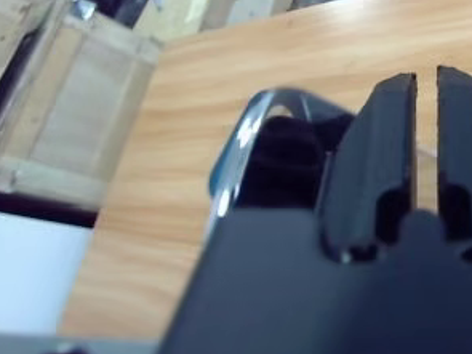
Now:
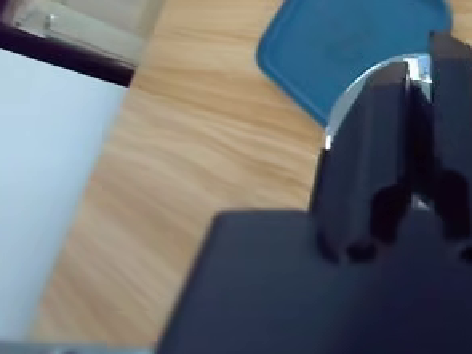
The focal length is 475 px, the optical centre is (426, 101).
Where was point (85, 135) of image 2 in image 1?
[59, 280]
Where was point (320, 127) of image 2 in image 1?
hidden
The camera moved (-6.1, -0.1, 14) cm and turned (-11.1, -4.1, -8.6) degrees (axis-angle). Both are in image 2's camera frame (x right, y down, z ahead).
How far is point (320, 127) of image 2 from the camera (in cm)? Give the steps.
Match in image 1: hidden, so can't triangulate
Estimated depth ~ 45.2 cm
